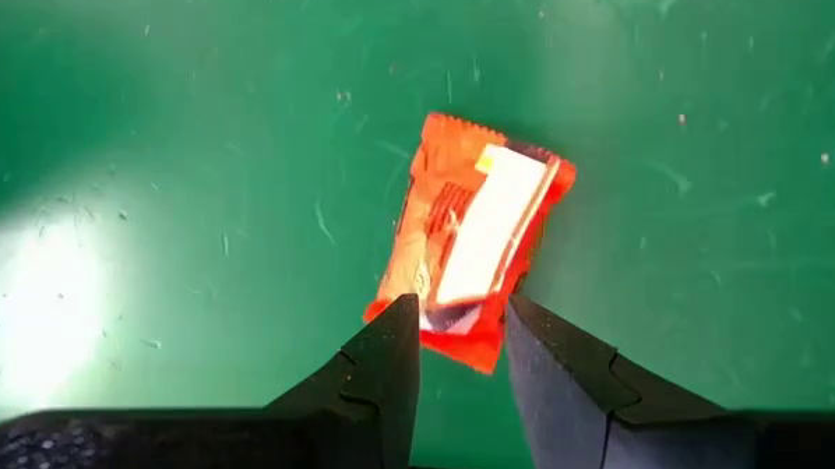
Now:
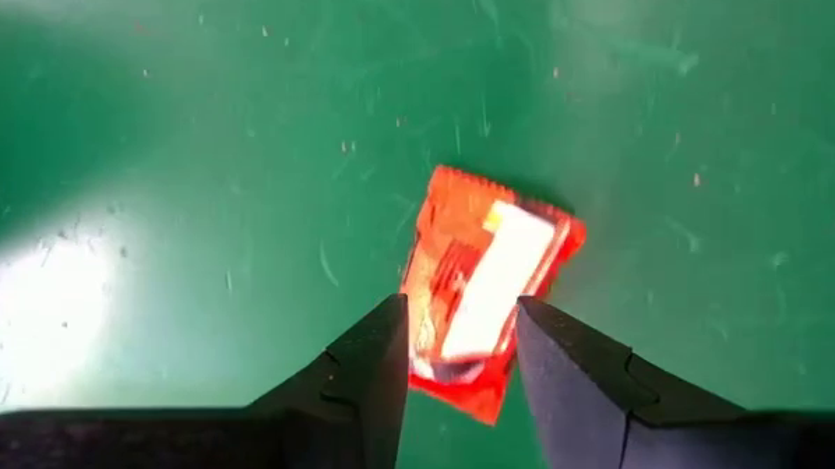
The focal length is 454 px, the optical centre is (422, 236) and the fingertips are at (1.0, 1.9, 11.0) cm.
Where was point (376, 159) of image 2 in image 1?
[370, 109]
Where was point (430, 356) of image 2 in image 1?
[426, 305]
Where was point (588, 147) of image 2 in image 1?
[575, 88]
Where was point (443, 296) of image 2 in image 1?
[437, 240]
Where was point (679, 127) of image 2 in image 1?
[662, 66]
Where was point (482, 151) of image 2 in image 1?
[473, 97]
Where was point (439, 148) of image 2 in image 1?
[431, 96]
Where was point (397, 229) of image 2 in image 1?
[391, 179]
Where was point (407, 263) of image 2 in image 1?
[401, 212]
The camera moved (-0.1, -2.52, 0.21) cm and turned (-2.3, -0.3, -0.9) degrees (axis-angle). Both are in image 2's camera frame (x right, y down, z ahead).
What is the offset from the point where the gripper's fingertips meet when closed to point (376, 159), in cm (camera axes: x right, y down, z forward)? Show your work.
In image 1: (370, 109)
Lens distortion: small
Corrected for the turn = (370, 109) rotated by (2.3, 0.3, 0.9) degrees = (374, 88)
Disparity in y = 88 - 159 = -71 px
Pixels from centre = 88 - 236 = -148 px
Depth = (focal length * move down - pixels from centre * move ahead) / disparity = (454 * (-2.52) - (-148) * 0.21) / (-71) = (-1144.08 - (-31.08)) / (-71) = -1113 / (-71) = 15.7 cm
Right of the camera = (x - centre x) * depth / focal length = (376 - 422) * 15.7 / 454 = -1.6 cm
Down from the camera = (y - centre y) * depth / focal length = (159 - 236) * 15.7 / 454 = -2.7 cm
Offset = (right, down, depth) - fingertips = (-1.6, -2.7, 15.7) - (1.0, 1.9, 11.0) = (-2.6, -4.6, 4.7) cm
Would the fingertips close on that exact spot? no
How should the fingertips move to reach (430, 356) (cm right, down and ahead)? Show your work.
In image 1: (426, 305)
Lens distortion: small
Corrected for the turn = (426, 305) rotated by (2.3, 0.3, 0.9) degrees = (427, 287)
Disparity in y = 287 - 356 = -69 px
Pixels from centre = 287 - 236 = 51 px
Depth = (focal length * move down - pixels from centre * move ahead) / disparity = (454 * (-2.52) - 51 * 0.21) / (-69) = (-1144.08 - 10.71) / (-69) = -1154.79 / (-69) = 16.7 cm
Right of the camera = (x - centre x) * depth / focal length = (430 - 422) * 16.7 / 454 = 0.3 cm
Down from the camera = (y - centre y) * depth / focal length = (356 - 236) * 16.7 / 454 = 4.4 cm
Offset = (right, down, depth) - fingertips = (0.3, 4.4, 16.7) - (1.0, 1.9, 11.0) = (-0.7, 2.5, 5.7) cm
Would the fingertips close on that exact spot? no
